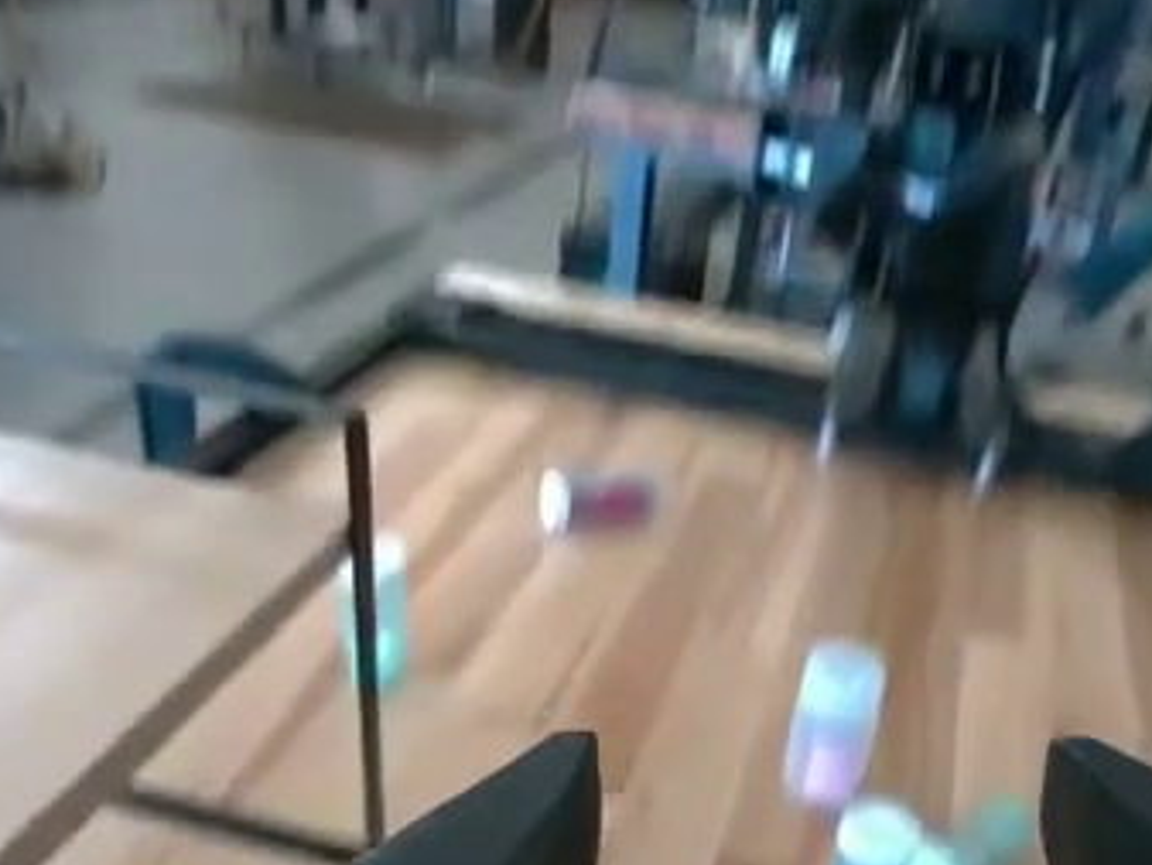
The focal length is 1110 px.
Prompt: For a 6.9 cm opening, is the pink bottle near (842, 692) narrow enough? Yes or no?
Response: Yes

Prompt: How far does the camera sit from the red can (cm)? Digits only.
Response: 61.3

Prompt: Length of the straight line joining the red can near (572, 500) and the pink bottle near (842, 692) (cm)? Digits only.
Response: 24.3

